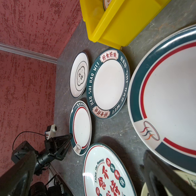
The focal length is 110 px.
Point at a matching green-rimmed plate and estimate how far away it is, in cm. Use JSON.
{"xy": [190, 101], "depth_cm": 15.2}
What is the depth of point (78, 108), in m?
0.44
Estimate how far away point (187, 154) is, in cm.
14.5
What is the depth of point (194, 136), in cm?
14.3
